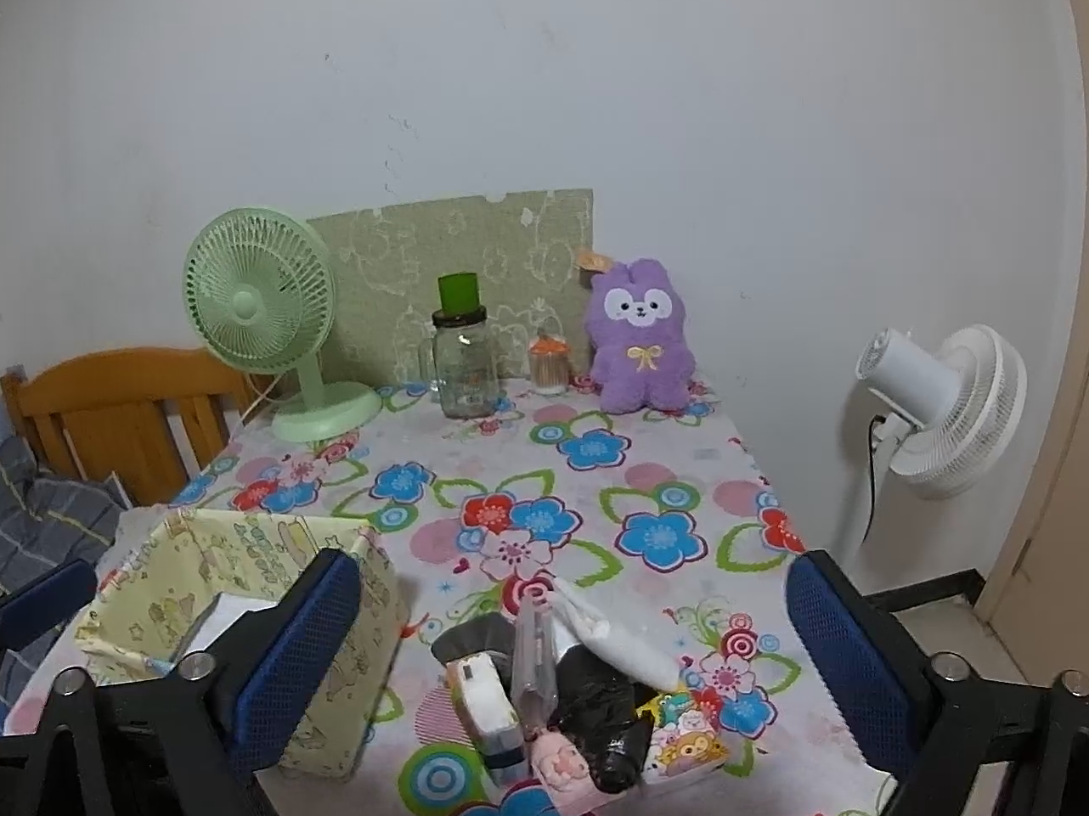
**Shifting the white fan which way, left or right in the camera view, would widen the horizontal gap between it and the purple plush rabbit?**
Right

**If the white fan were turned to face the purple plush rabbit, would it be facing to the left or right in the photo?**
Left

